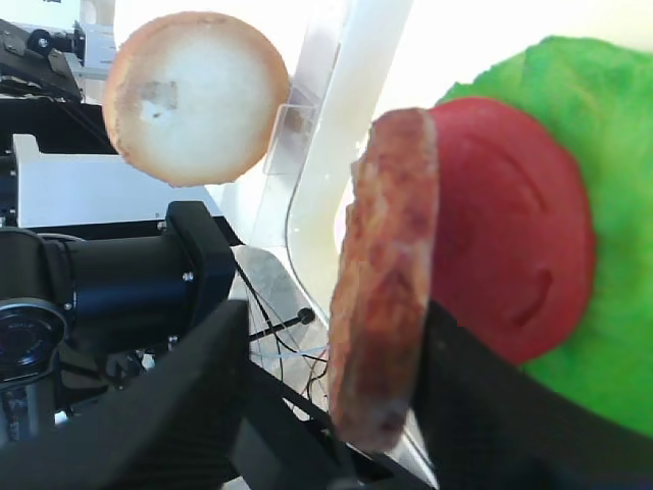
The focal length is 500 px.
Quick check: fingertips to the tomato slice, along the approach axis, how far?
Answer:
Something like 2.7cm.
If you want to line up with the tomato slice, is it a left or a right move?
Answer:
Pretty sure it's right.
Distance, please: fingertips to the patty.
Answer:
The patty is 2.6cm away.
